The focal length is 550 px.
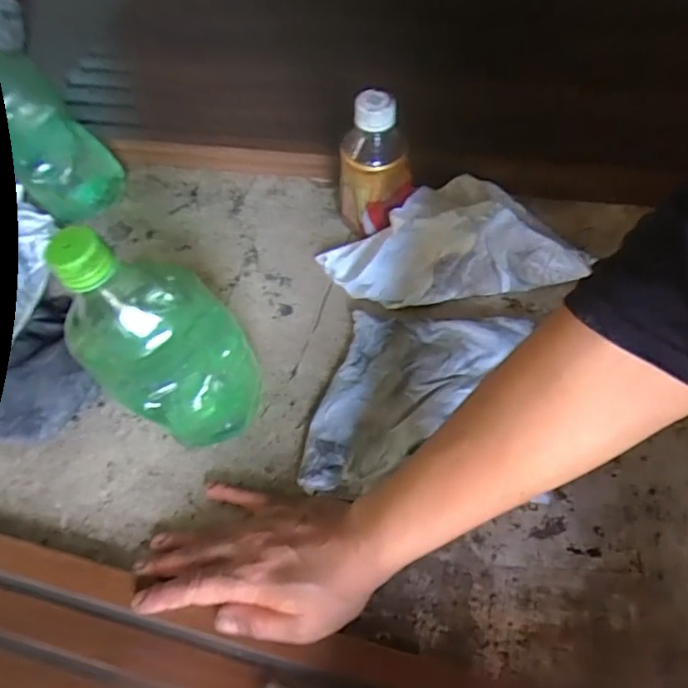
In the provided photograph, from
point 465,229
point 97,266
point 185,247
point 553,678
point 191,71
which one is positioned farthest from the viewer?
point 191,71

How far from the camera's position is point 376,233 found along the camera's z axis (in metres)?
0.508

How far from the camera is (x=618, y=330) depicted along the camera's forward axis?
223 millimetres

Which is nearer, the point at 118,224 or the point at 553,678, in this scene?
the point at 553,678

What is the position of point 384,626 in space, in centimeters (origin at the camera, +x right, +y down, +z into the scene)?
(2.6, 18.0, 35.2)

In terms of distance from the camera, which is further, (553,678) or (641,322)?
(553,678)

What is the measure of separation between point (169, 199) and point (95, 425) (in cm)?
25.4

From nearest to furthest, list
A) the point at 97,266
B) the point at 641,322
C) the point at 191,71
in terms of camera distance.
the point at 641,322
the point at 97,266
the point at 191,71

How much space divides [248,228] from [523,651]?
42.5 cm

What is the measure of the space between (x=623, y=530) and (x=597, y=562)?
1.18 inches

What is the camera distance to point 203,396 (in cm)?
39.2

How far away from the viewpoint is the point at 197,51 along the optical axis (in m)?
0.654

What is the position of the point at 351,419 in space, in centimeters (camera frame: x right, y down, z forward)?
(0.5, 5.7, 41.8)

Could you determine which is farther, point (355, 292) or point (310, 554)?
point (355, 292)

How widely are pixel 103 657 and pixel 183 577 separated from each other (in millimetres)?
68

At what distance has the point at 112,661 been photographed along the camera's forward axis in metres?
0.341

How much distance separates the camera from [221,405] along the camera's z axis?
0.401m

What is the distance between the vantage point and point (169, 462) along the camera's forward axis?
42.5 centimetres

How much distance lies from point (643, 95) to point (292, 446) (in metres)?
1.404

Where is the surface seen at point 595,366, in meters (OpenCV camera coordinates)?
(0.106, 0.010, 0.233)

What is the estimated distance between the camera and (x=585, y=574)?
36.2 cm

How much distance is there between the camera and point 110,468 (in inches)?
16.77

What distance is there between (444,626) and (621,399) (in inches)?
7.93
